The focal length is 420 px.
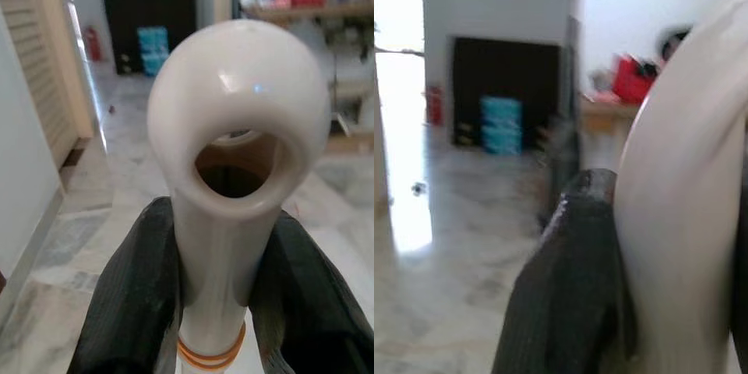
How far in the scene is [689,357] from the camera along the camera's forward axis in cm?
7.3

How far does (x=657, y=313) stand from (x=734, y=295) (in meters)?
0.014

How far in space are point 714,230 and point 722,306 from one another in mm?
17

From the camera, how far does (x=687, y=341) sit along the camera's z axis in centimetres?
7.1

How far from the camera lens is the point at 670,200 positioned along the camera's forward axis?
6.0 centimetres

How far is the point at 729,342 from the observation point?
0.246 ft

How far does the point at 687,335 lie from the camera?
0.232 ft

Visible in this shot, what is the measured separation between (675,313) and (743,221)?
0.063 ft

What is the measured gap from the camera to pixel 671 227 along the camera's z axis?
61 millimetres

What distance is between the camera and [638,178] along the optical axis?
0.063 m

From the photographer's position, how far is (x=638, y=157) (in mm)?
64

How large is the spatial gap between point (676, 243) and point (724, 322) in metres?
0.022

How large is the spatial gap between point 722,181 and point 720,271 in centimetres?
1.7

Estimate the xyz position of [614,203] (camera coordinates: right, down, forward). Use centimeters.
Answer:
(0.9, 0.3, 7.0)

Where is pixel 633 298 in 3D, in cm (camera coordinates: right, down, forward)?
(1.2, 1.9, 6.9)

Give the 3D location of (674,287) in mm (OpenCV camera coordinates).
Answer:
(18, 16, 66)

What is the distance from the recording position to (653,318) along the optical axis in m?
0.070
